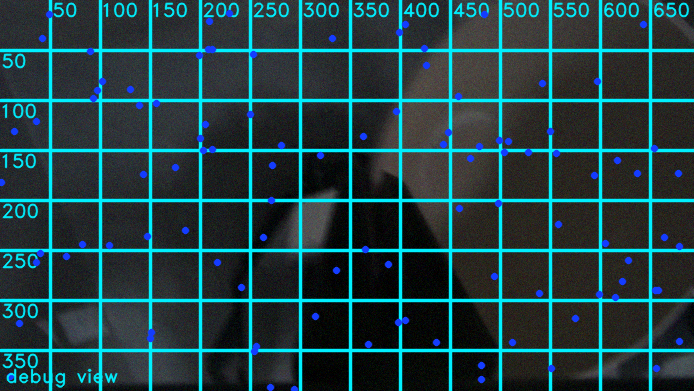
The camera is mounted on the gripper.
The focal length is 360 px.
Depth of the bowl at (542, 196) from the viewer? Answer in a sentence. The range from the camera to the bowl at (542, 196) is 7.3 in.
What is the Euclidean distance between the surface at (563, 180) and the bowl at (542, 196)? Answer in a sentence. The direct distance between the surface at (563, 180) and the bowl at (542, 196) works out to 0.5 in.
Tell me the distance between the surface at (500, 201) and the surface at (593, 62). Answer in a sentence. distance from the surface at (500, 201) to the surface at (593, 62) is roughly 2.9 in
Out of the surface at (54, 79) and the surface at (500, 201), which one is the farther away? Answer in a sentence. Between the surface at (54, 79) and the surface at (500, 201), the more distant from the lens is the surface at (54, 79).
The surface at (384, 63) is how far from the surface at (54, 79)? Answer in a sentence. The distance of the surface at (54, 79) from the surface at (384, 63) is about 21.6 in.
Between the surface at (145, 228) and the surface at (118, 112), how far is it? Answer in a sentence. The estimated distance from the surface at (145, 228) to the surface at (118, 112) is 7.7 in.
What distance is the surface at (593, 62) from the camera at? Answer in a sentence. The distance between the lens and the surface at (593, 62) is 6.0 in.
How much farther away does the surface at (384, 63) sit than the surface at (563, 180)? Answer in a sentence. From the camera, the surface at (384, 63) is more distant than the surface at (563, 180) by 20.6 in.
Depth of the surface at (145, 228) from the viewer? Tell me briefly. The surface at (145, 228) sits 23.9 in from the camera.
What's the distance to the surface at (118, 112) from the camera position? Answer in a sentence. The distance from the camera to the surface at (118, 112) comes out to 21.9 in.
